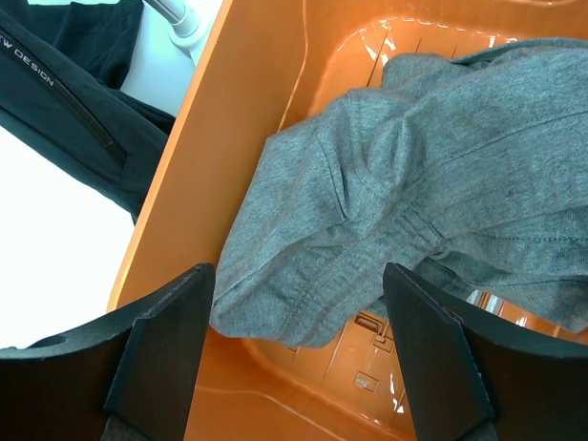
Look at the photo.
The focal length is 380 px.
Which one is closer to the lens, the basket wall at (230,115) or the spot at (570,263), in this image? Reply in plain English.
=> The spot at (570,263), I think.
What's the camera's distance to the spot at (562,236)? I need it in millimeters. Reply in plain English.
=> The camera is 171 mm from the spot at (562,236).
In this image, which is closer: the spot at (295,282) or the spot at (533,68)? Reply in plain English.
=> The spot at (533,68).
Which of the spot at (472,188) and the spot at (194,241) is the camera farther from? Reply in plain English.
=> The spot at (194,241) is more distant.
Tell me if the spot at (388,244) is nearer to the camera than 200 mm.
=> no
